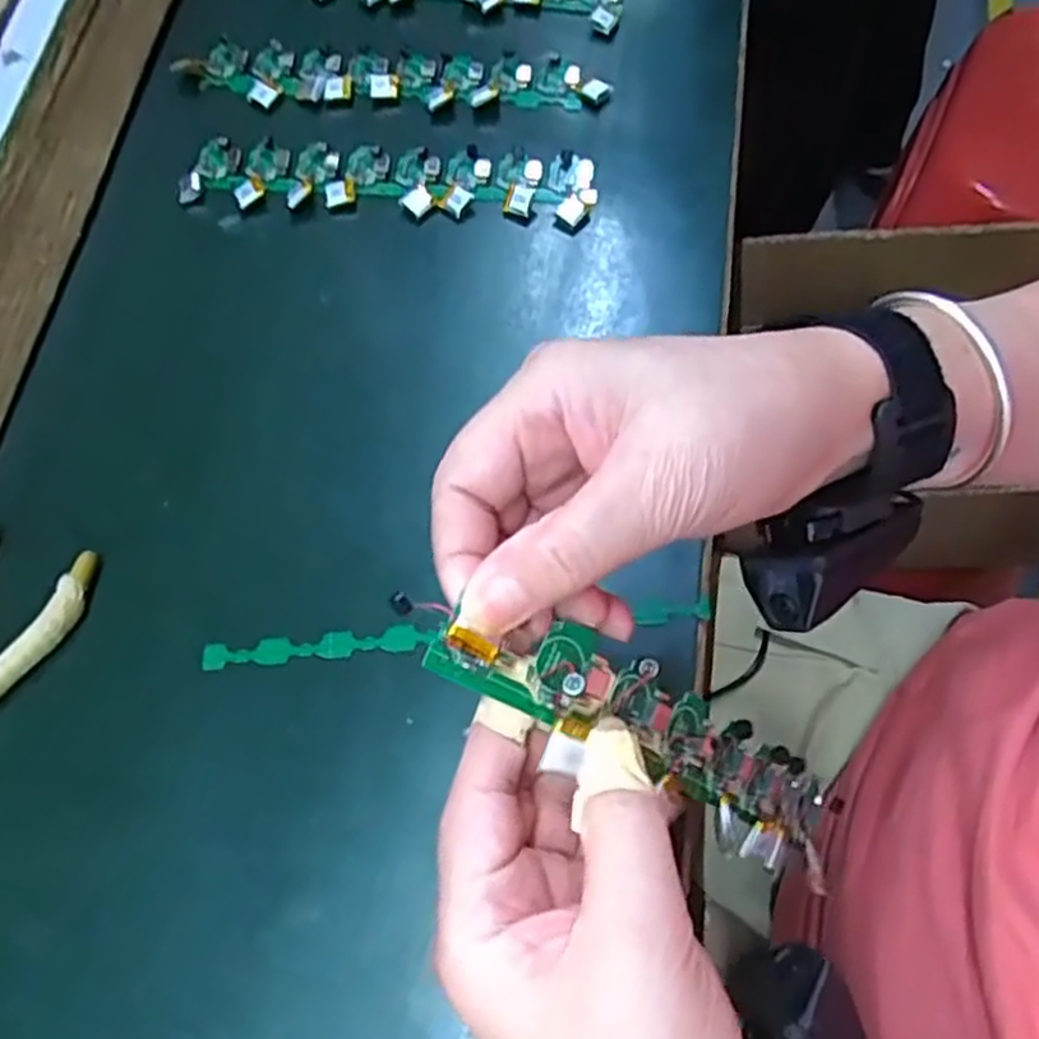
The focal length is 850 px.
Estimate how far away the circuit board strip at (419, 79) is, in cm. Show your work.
Opposite edges: (173, 73), (605, 82)
Real span ≈ 25.0 cm
Span in the image = √((605 − 173)² + (82 − 73)²) = 432 px
Distance from the camera = focal length × real span / span in the image = 850 × 25.0 / 432 = 49.2 cm
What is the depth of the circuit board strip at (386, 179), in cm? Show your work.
Opposite edges: (189, 171), (599, 197)
Real span ≈ 22.6 cm
Span in the image = √((599 − 189)² + (197 − 171)²) = 411 px
Distance from the camera = focal length × real span / span in the image = 850 × 22.6 / 411 = 46.7 cm
